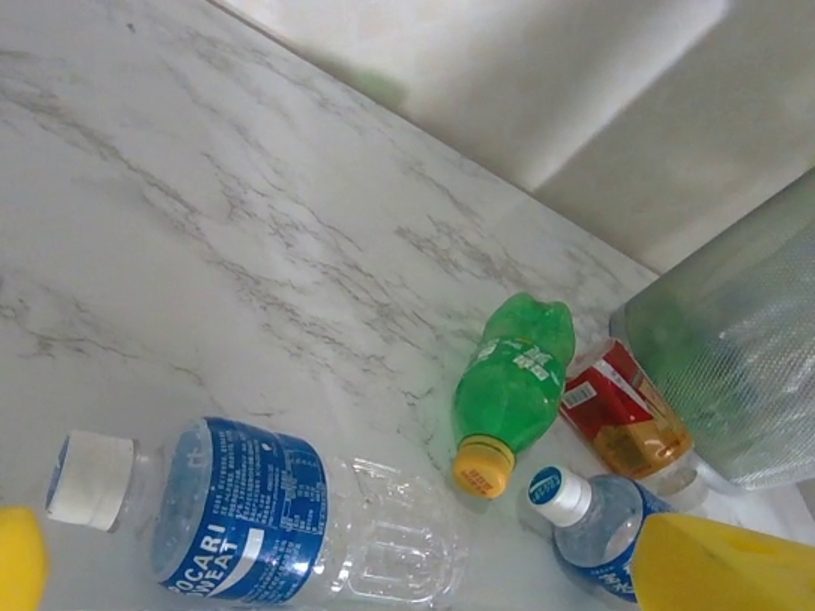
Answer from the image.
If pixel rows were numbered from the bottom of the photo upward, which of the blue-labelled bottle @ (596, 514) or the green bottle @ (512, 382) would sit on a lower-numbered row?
the blue-labelled bottle
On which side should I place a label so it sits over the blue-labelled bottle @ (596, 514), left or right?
right
